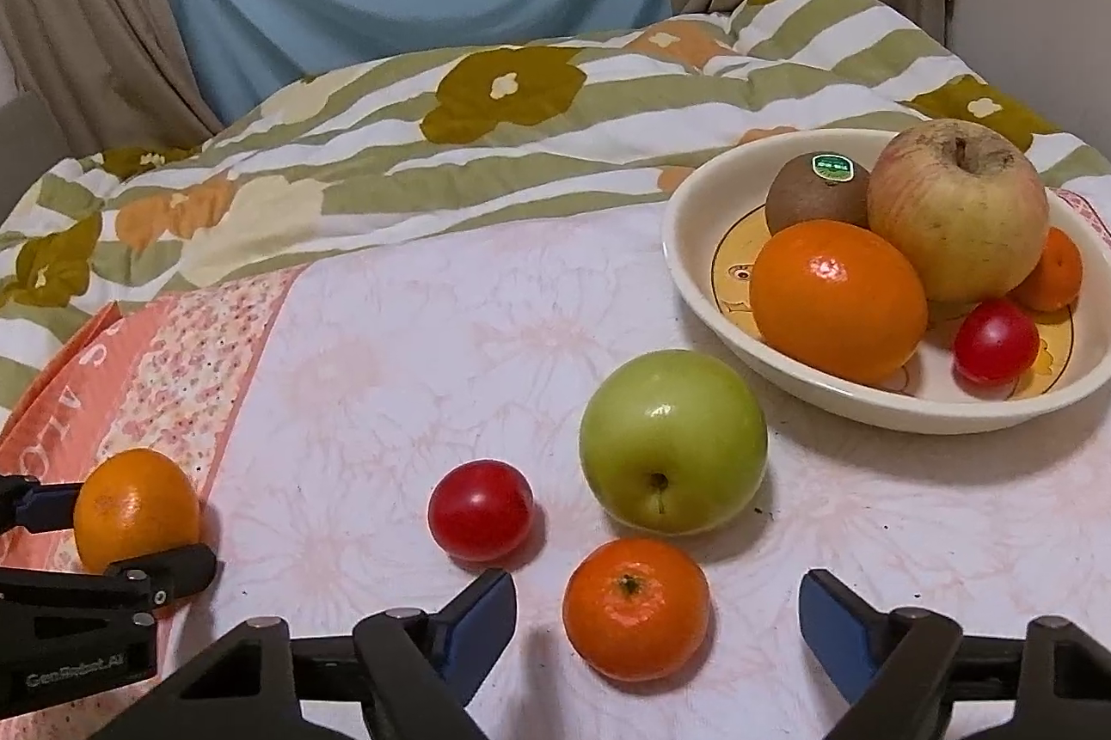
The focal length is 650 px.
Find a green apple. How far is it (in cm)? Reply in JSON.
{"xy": [674, 453], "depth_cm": 17.0}
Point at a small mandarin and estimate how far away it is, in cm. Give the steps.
Pixel: (635, 619)
Opposite edges: (561, 611), (712, 611)
Span in pixels = 712 - 561 = 151 px
True span ≈ 3.9 cm
Distance from the camera = focal length × true span / span in pixels = 650 × 3.9 / 151 = 16.8 cm
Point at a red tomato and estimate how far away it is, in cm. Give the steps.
Pixel: (481, 509)
Opposite edges: (452, 470), (513, 556)
Span in pixels = √((513 - 452)² + (556 - 470)²) = 105 px
True span ≈ 3.2 cm
Distance from the camera = focal length × true span / span in pixels = 650 × 3.2 / 105 = 19.8 cm
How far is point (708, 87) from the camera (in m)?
0.75
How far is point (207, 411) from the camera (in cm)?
25.9
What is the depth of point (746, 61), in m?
0.86
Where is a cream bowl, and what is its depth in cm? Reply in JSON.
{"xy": [1091, 370], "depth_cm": 18.6}
